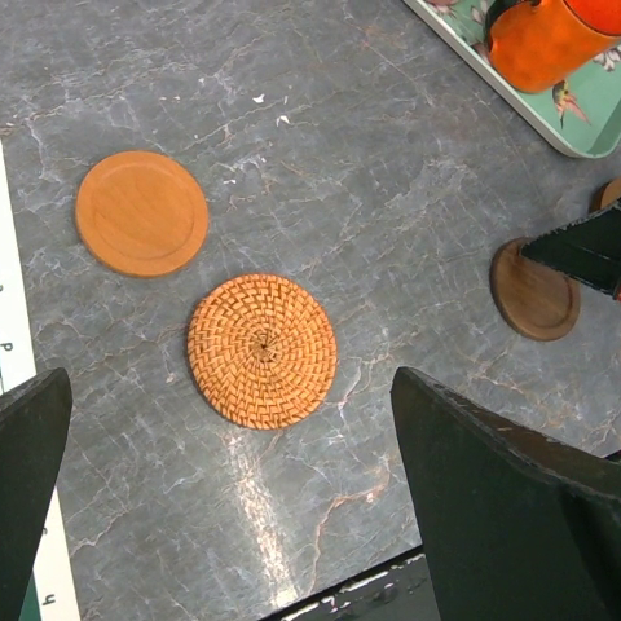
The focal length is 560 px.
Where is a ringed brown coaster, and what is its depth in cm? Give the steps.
Location: (536, 294)
Edge pixels: (493, 260), (571, 328)
Apparent span = sqrt((571 - 493)^2 + (328 - 260)^2) = 103 px
True span ≈ 9.0 cm
Depth = focal length * true span / apparent span = 560 * 9.0 / 103 = 48.9 cm
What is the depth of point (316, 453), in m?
0.383
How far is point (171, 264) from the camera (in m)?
0.377
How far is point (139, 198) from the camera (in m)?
0.381
